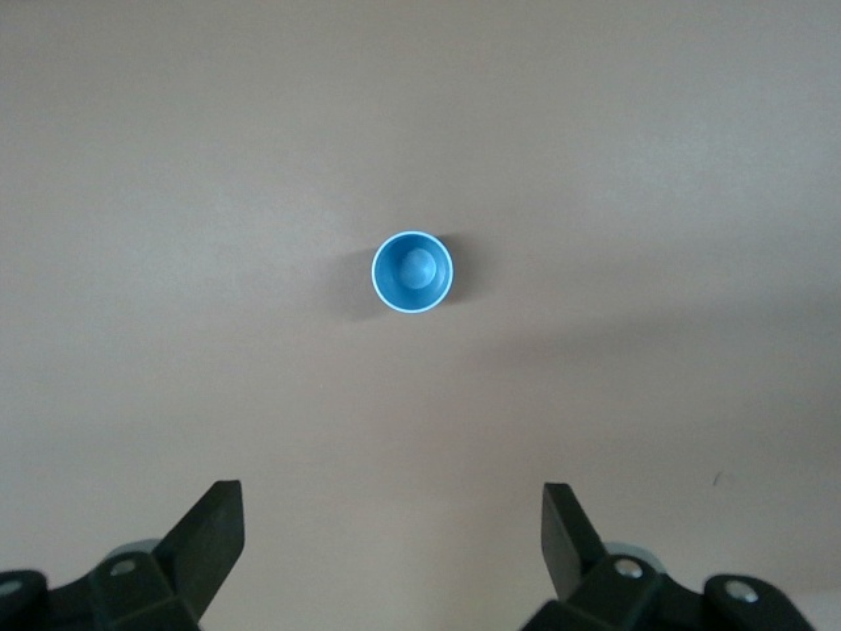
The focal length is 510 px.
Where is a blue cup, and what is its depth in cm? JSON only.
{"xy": [413, 263], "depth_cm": 57.6}
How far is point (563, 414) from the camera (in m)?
0.611
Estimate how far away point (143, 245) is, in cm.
58.4
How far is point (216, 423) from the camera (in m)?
0.613
